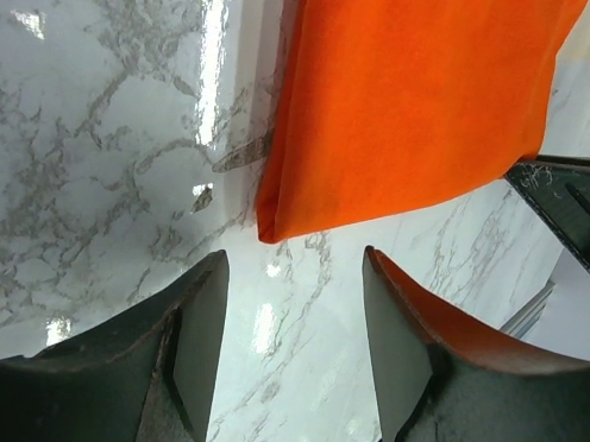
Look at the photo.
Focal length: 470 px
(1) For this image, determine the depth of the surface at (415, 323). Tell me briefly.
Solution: Looking through the camera, the surface at (415, 323) is about 8.7 centimetres away.
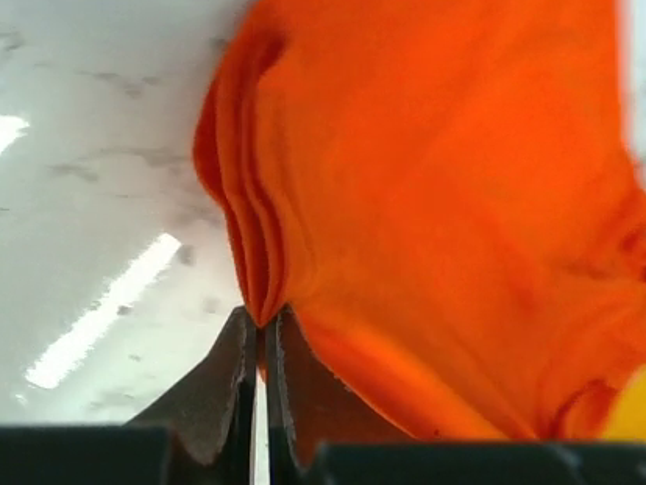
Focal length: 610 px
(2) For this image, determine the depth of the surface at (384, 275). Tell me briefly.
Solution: Looking through the camera, the surface at (384, 275) is about 30.8 centimetres away.
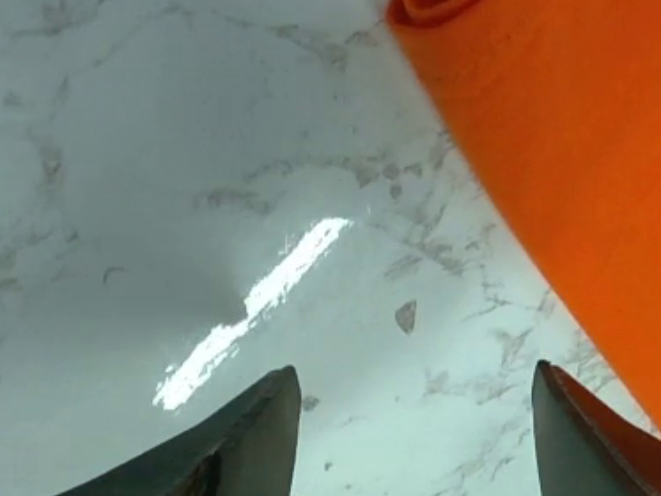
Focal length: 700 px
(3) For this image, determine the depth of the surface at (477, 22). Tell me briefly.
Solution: Looking through the camera, the surface at (477, 22) is about 13.4 centimetres away.
